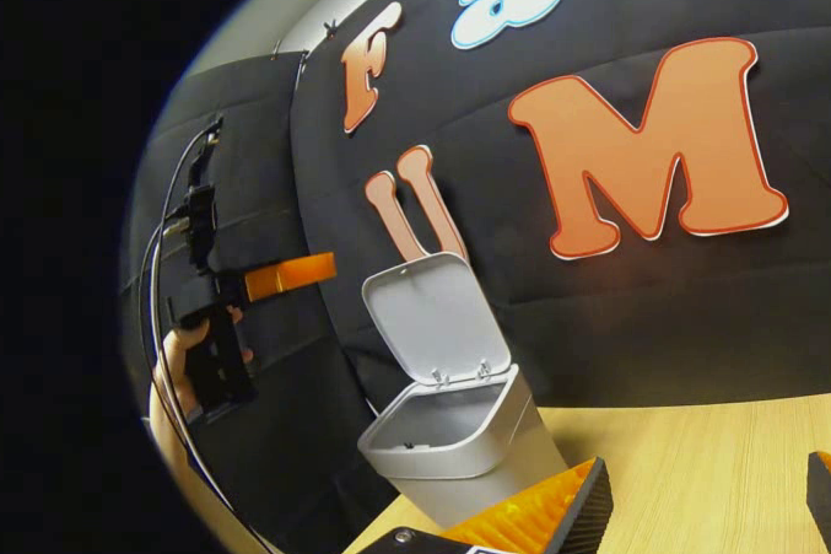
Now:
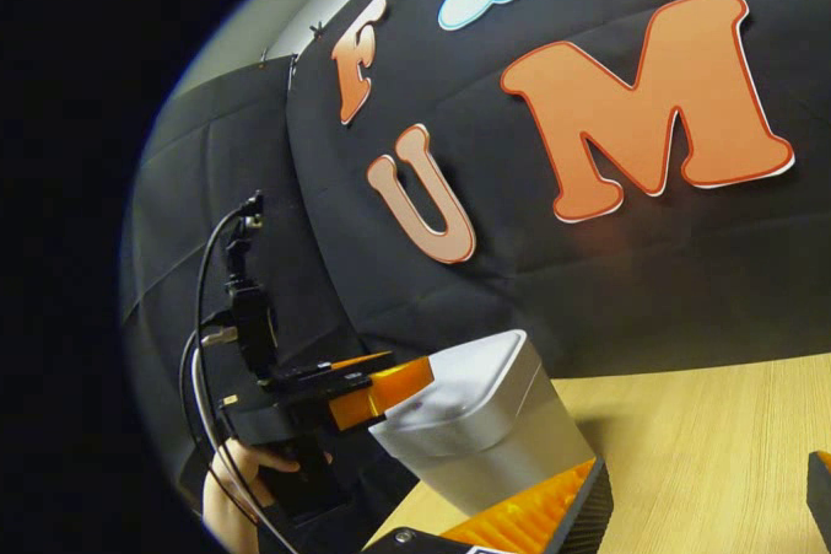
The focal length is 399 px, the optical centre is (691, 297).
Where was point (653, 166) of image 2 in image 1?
[651, 211]
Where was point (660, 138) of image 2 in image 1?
[661, 183]
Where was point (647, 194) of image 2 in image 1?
[643, 238]
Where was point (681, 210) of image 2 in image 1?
[676, 254]
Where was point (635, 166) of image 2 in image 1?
[633, 209]
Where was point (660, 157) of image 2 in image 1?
[659, 203]
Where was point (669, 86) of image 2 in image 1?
[673, 132]
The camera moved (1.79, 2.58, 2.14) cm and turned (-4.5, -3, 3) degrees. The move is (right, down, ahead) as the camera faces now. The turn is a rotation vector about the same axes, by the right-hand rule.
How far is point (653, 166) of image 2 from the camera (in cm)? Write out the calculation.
In image 1: (651, 211)
Lens distortion: too large to triangulate
Depth ~ 56.1 cm
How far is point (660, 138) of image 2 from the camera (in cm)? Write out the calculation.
In image 1: (661, 183)
Lens distortion: too large to triangulate
Depth ~ 53.4 cm
